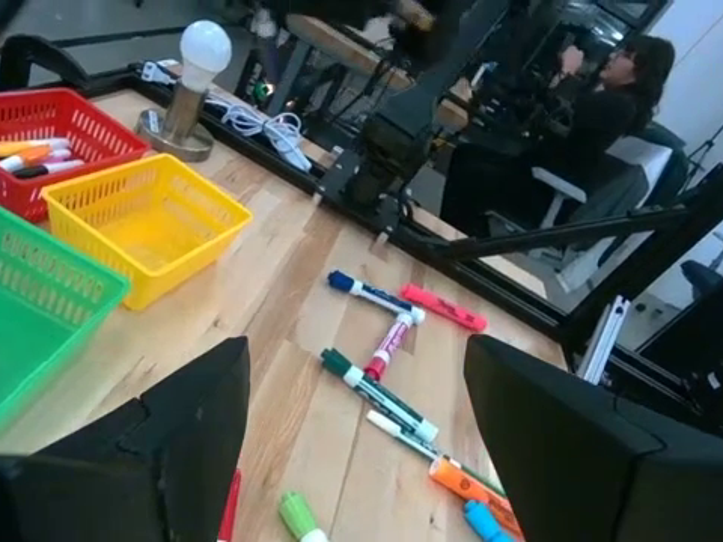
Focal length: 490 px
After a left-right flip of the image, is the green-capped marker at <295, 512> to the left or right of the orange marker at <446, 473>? right
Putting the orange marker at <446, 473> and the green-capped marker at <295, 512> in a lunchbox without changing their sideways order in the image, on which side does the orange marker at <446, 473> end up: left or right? right
